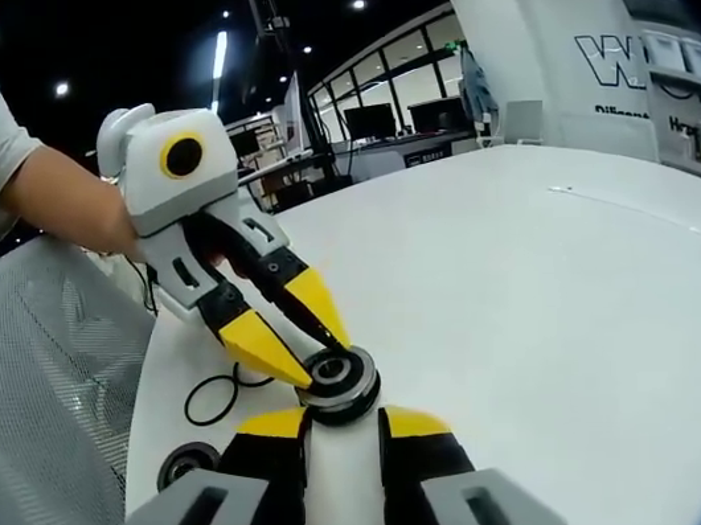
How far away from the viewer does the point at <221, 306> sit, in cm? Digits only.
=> 12.7
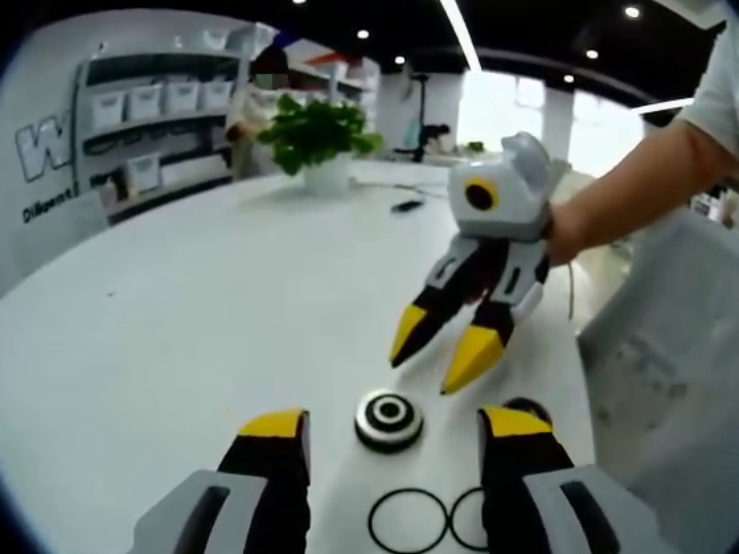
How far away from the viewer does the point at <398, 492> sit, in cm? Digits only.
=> 12.5
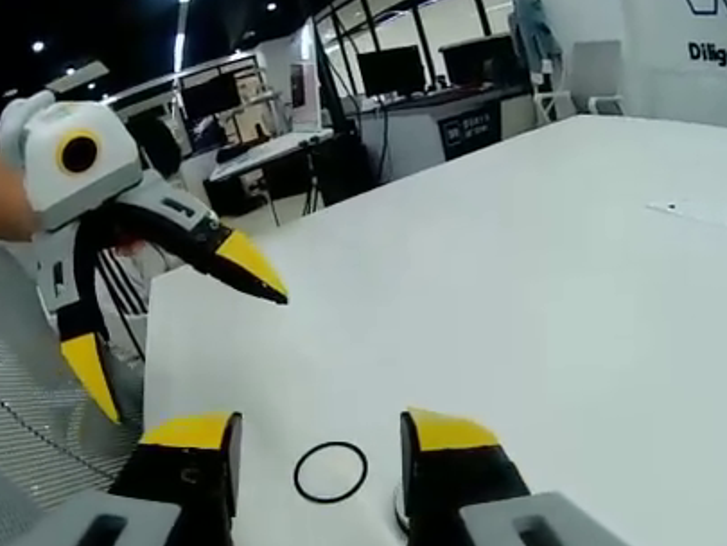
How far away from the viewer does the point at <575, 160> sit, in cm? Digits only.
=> 58.1
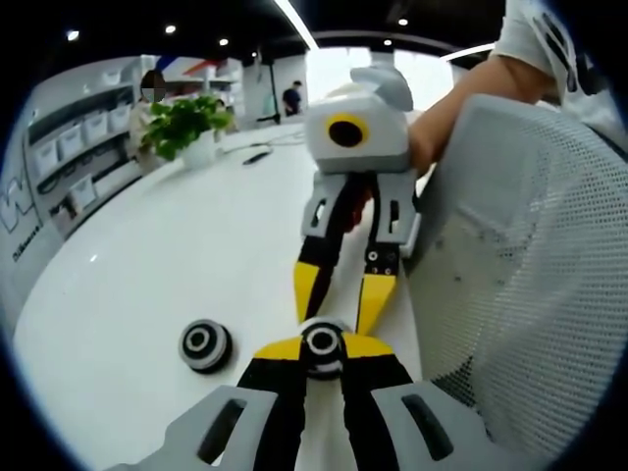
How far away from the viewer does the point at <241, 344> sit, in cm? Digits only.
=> 13.7
